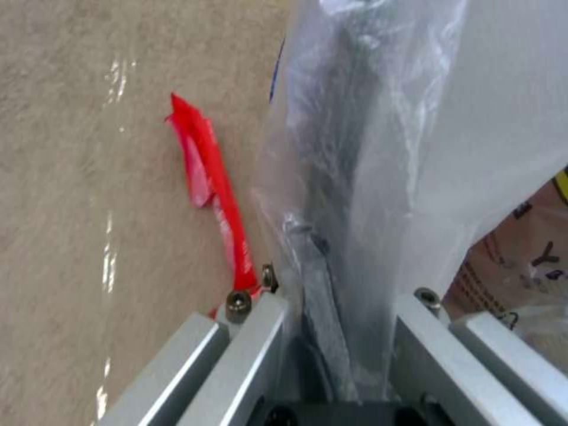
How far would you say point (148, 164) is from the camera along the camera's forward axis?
1.328 feet

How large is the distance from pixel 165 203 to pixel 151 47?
0.194m

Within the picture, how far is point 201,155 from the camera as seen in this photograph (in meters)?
0.380

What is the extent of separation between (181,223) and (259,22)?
289mm

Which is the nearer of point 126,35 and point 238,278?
point 238,278

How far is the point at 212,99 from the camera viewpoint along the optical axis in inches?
17.55

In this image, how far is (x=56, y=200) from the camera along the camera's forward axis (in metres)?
0.373

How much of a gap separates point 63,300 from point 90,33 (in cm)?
29.7

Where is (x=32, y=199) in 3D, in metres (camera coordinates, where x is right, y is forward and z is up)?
(-0.325, 0.368, 0.009)

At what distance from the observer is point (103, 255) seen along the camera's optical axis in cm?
36.9

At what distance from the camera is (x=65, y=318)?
0.346m

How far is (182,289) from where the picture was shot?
376 millimetres

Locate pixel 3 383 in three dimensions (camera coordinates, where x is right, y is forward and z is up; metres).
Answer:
(-0.316, 0.322, -0.148)

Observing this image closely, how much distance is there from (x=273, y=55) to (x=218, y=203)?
22.3 centimetres

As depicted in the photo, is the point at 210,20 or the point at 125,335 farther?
the point at 210,20

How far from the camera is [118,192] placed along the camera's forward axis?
0.389 metres

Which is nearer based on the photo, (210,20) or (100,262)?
(100,262)

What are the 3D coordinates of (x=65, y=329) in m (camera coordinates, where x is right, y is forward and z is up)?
(-0.264, 0.343, -0.109)

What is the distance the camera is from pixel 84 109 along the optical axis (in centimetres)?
40.7

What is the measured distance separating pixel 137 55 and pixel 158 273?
0.836ft

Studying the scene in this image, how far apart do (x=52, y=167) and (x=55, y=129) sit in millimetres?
42
